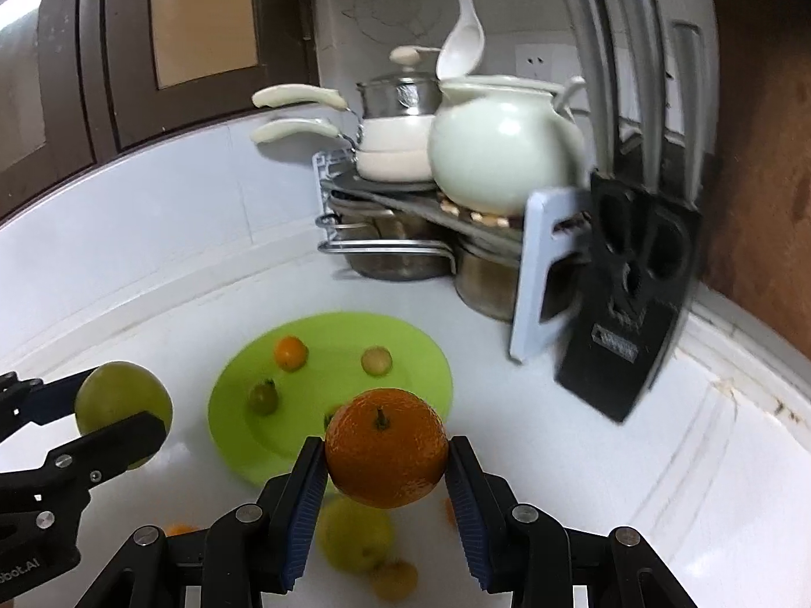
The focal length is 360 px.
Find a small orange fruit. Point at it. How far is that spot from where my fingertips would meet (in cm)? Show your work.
Where the fingertips would meet: at (389, 447), depth ~ 12.9 cm
Small orange fruit: at (385, 441), depth ~ 10.1 cm
Forward = object depth - fingertip depth = 10.1 - 12.9 = -2.8 cm
Right of the fingertips ~ -0.1 cm
Down from the fingertips ~ -1.0 cm
Total distance = sqrt(forward**2 + right**2 + down**2) = sqrt((-2.8)**2 + (-0.1)**2 + (-1.0)**2) = 3.0 cm
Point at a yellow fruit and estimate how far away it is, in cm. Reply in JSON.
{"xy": [395, 580], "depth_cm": 17.4}
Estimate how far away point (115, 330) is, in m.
0.447
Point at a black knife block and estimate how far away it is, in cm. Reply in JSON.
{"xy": [641, 275], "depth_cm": 19.8}
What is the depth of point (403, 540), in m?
0.216
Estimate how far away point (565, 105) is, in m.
0.223
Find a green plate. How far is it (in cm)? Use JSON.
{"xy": [259, 448], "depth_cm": 26.8}
